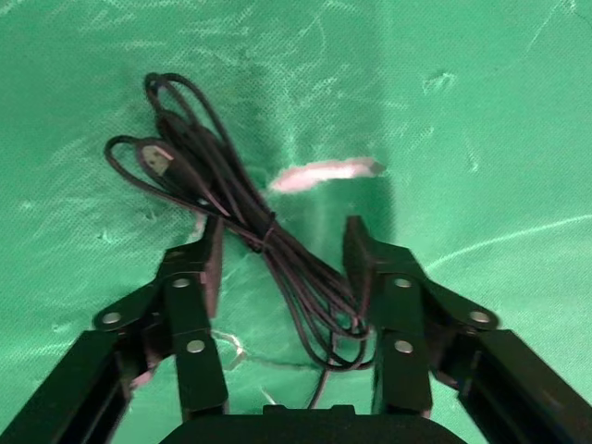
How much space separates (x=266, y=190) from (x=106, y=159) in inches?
2.35

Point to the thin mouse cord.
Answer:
(237, 198)

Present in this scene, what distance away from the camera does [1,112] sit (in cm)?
12.7

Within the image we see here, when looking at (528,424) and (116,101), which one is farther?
(116,101)

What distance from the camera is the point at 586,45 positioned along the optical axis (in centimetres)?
17.5

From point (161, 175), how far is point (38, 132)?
4.4 centimetres

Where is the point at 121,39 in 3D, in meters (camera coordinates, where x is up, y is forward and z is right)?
(0.062, 0.133, -0.060)

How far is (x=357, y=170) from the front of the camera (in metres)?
0.166

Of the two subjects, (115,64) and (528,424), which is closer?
(528,424)

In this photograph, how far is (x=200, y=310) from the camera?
10.3cm

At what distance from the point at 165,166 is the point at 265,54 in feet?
0.180

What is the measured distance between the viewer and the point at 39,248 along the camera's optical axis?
0.457ft

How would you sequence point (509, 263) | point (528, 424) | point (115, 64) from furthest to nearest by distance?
point (509, 263)
point (115, 64)
point (528, 424)

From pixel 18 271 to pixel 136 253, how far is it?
4.2 cm

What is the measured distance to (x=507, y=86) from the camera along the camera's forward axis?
17.2cm

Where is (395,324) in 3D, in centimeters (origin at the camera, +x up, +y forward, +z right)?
(-2.6, 10.3, 2.5)

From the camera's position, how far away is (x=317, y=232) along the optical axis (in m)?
0.168

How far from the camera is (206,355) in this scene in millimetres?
89
